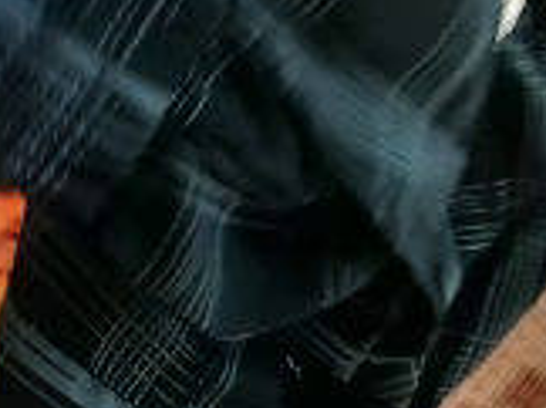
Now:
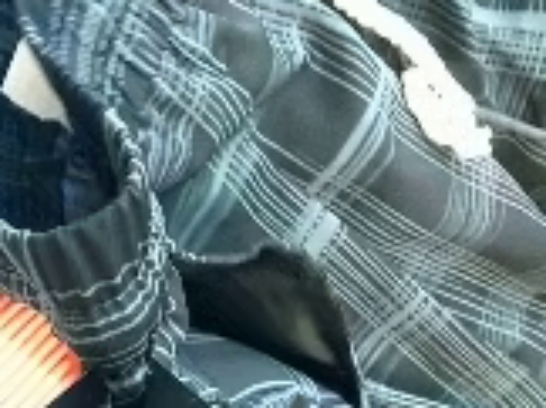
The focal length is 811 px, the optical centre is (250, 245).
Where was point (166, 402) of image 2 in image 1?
on the gripper
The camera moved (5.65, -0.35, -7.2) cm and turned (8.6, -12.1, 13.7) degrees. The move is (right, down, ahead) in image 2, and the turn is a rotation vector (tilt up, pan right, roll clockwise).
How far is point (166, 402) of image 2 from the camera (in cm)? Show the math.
Same point in image 1: it moves with the camera, so can't triangulate
Depth ≈ 13.5 cm
